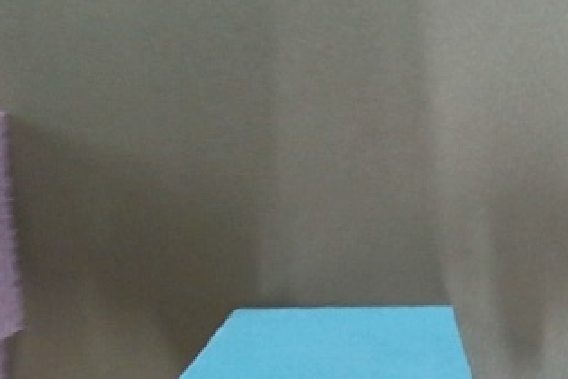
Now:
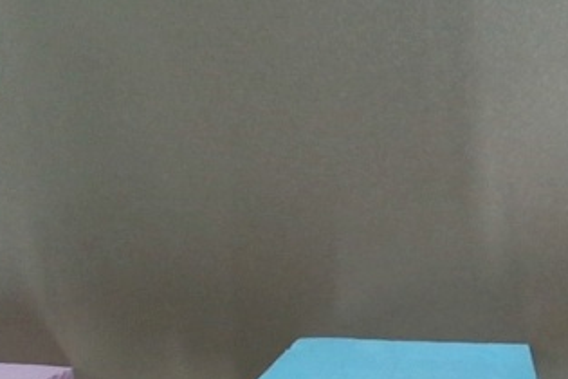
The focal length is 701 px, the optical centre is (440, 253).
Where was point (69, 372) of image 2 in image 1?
[0, 116]
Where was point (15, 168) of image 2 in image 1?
out of view
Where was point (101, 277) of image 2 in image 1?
[29, 12]
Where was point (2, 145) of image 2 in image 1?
out of view
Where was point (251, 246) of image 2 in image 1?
out of view
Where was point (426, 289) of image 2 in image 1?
[368, 21]
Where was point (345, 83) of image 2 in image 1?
out of view
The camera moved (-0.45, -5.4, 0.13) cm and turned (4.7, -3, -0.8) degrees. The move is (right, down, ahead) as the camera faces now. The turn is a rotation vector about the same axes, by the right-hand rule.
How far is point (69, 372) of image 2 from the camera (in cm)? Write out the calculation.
In image 1: (0, 116)
Lens distortion: too large to triangulate
Depth ≈ 18.6 cm
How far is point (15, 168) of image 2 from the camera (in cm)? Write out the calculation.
In image 1: out of view, so can't triangulate
Depth ≈ 18.1 cm
